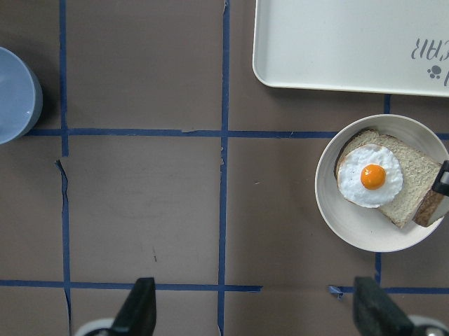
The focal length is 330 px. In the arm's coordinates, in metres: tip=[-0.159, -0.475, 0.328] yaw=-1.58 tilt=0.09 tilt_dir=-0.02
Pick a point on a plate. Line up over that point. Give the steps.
Plate: at (363, 227)
Where the gripper would land: (236, 200)
Gap right in the image: about 0.190 m
Gap up in the image: about -0.043 m
Image right, in the arm's axes = (cos(yaw), sin(yaw)) = (cos(-1.58), sin(-1.58)) = (-0.009, -1.000)
Image up, in the arm's axes = (-sin(yaw), cos(yaw)) = (1.000, -0.009)
Move = gap right * image right + gap up * image up = 0.190 * (-0.009, -1.000) + (-0.043) * (1.000, -0.009) = (-0.045, -0.190) m
Target = tip + move = (-0.159, -0.475) + (-0.045, -0.190) = (-0.204, -0.665) m
Distance to move = sqrt((-0.045)^2 + (-0.190)^2) = 0.195 m
Lined up before the move (within 0.02 m)? 0.195 >= 0.02, so no
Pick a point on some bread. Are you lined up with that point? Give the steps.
Bread: at (417, 202)
Where the gripper would land: (236, 200)
Gap right in the image: about 0.258 m
Gap up in the image: about -0.003 m
Image right, in the arm's axes = (cos(yaw), sin(yaw)) = (cos(-1.58), sin(-1.58)) = (-0.009, -1.000)
Image up, in the arm's axes = (-sin(yaw), cos(yaw)) = (1.000, -0.009)
Move = gap right * image right + gap up * image up = 0.258 * (-0.009, -1.000) + (-0.003) * (1.000, -0.009) = (-0.005, -0.258) m
Target = tip + move = (-0.159, -0.475) + (-0.005, -0.258) = (-0.164, -0.733) m
Distance to move = sqrt((-0.005)^2 + (-0.258)^2) = 0.258 m
Lined up (within 0.02 m)? 0.258 >= 0.02, so no
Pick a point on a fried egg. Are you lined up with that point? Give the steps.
Fried egg: at (370, 173)
Where the gripper would land: (236, 200)
Gap right in the image: about 0.187 m
Gap up in the image: about 0.041 m
Image right, in the arm's axes = (cos(yaw), sin(yaw)) = (cos(-1.58), sin(-1.58)) = (-0.009, -1.000)
Image up, in the arm's axes = (-sin(yaw), cos(yaw)) = (1.000, -0.009)
Move = gap right * image right + gap up * image up = 0.187 * (-0.009, -1.000) + 0.041 * (1.000, -0.009) = (0.039, -0.187) m
Target = tip + move = (-0.159, -0.475) + (0.039, -0.187) = (-0.120, -0.662) m
Distance to move = sqrt(0.039^2 + (-0.187)^2) = 0.191 m
Lined up (within 0.02 m)? 0.191 >= 0.02, so no
